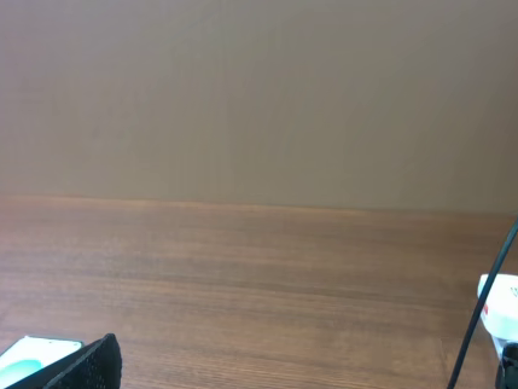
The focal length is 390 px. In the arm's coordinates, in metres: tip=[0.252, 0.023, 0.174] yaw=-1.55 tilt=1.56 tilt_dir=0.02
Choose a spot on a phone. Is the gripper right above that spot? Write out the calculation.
Phone: at (33, 352)
Going straight down, the gripper lands: below the picture
Error right in the picture ≈ -0.258 m
Error up in the picture ≈ 0.195 m
Picture right, in the arm's axes = (cos(yaw), sin(yaw)) = (cos(-1.55), sin(-1.55)) = (0.021, -1.000)
Picture up, in the arm's axes = (-sin(yaw), cos(yaw)) = (1.000, 0.021)
Move = error right · picture right + error up · picture up = -0.258 · (0.021, -1.000) + 0.195 · (1.000, 0.021) = (0.190, 0.262) m
Goal = tip + move = (0.252, 0.023) + (0.190, 0.262) = (0.442, 0.285) m
Length of the move = √(0.190² + 0.262²) = 0.324 m
Lined up (within 0.02 m)? 0.324 ≥ 0.02, so no
